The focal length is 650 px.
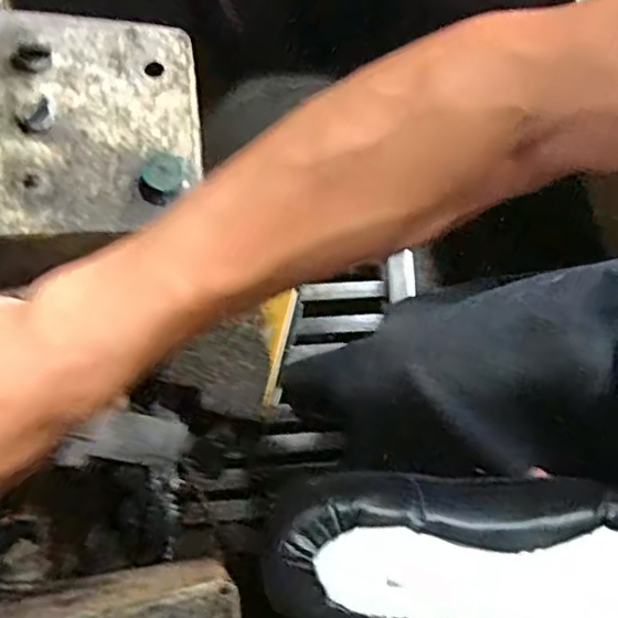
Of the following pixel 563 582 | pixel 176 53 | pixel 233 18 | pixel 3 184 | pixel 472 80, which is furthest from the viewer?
pixel 233 18

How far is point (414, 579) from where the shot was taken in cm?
36.9

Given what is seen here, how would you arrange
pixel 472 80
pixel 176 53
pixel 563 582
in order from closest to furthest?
1. pixel 472 80
2. pixel 563 582
3. pixel 176 53

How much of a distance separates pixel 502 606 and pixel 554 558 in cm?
3.7

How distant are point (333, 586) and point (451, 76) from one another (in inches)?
10.50

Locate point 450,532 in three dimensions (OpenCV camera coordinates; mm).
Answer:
(79, 117, 371)

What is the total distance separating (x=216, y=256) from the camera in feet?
0.923

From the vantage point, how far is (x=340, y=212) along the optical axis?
0.891 feet

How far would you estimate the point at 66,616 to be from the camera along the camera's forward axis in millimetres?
587

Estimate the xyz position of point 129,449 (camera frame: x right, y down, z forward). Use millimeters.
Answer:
(-151, 114, 615)

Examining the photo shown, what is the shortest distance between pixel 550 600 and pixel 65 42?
0.630 metres

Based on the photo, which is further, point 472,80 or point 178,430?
point 178,430

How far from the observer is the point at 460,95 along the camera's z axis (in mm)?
251

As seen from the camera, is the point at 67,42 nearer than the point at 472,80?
No

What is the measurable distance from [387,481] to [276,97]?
118.0cm

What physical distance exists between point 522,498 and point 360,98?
0.821 ft

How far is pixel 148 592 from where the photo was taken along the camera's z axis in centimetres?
60.8

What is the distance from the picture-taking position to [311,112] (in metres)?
0.275

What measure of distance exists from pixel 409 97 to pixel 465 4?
103.7 centimetres

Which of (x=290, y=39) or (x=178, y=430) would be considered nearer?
(x=178, y=430)

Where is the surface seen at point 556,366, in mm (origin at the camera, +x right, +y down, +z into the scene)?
(215, 47, 558)

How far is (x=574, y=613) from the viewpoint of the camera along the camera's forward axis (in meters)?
0.365

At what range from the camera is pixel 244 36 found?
1.289 m
